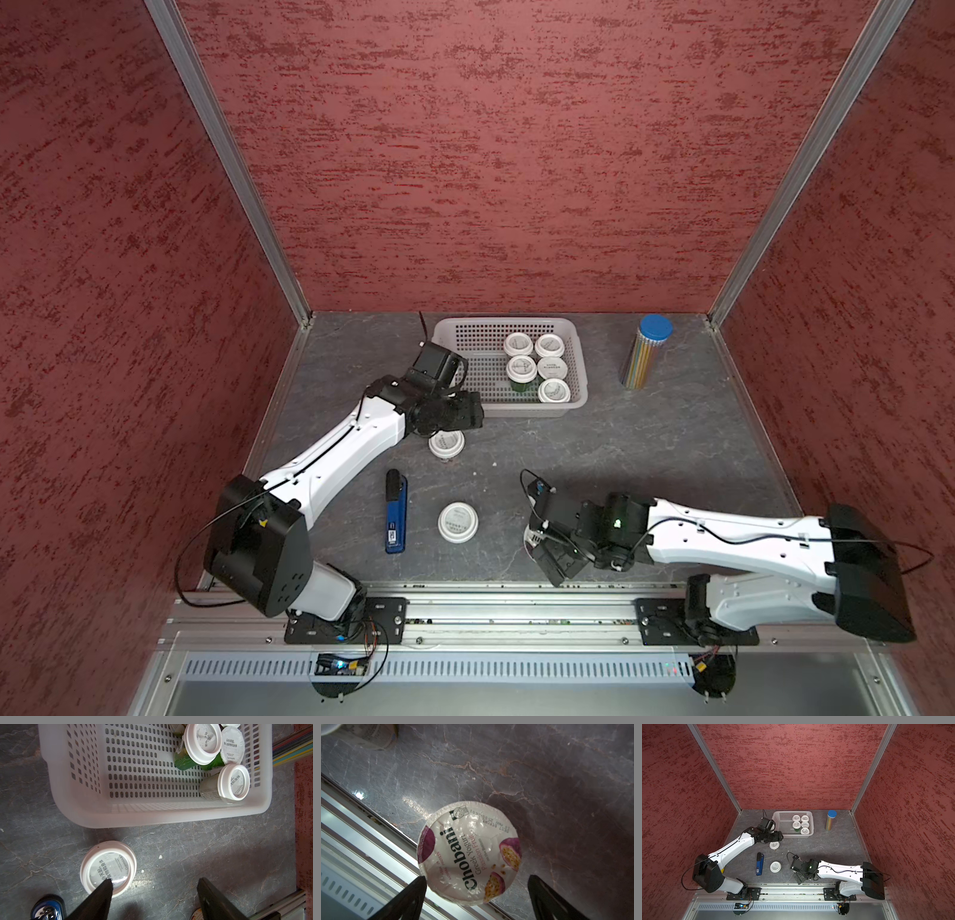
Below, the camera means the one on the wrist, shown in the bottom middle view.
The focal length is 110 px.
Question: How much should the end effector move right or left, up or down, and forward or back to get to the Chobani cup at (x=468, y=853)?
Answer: 6 mm left / 25 mm up / 6 mm forward

